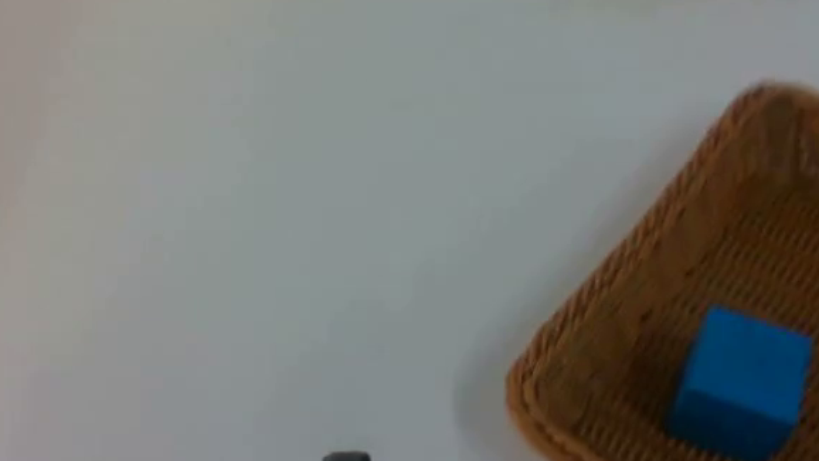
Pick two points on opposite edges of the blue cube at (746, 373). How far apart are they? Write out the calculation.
Physical size ≈ 7.3 cm
Opposite edges: (717, 456), (766, 321)
Size in the image = √((766 - 717)² + (456 - 321)²) = 144 px
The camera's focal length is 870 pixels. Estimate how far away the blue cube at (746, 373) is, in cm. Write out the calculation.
Depth = focal length · physical size / size in the image = 870 · 7.3 / 144 = 44.1 cm
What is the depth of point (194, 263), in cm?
52.6
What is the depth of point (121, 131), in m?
0.586
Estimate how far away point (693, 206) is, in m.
0.489
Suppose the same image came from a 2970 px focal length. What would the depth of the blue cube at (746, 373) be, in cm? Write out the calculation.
Depth = focal length · physical size / size in the image = 2970 · 7.3 / 144 = 150.6 cm
